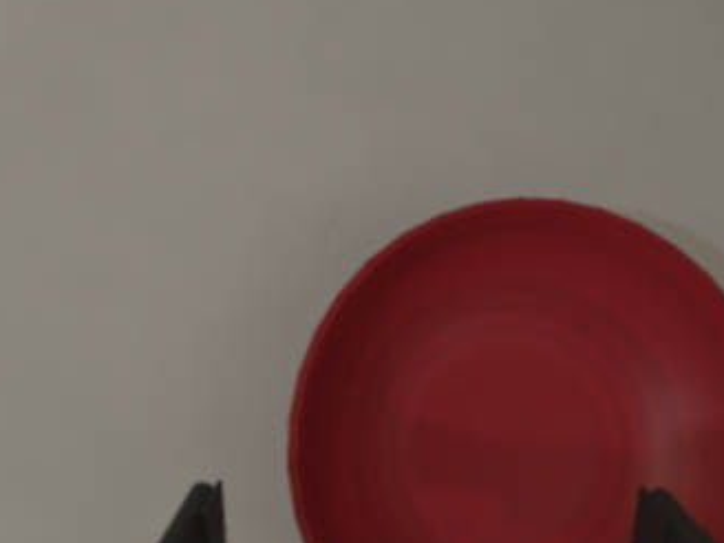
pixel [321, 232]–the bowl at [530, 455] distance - 11 cm
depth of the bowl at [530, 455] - 22 cm
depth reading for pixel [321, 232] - 24 cm
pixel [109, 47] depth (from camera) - 26 cm
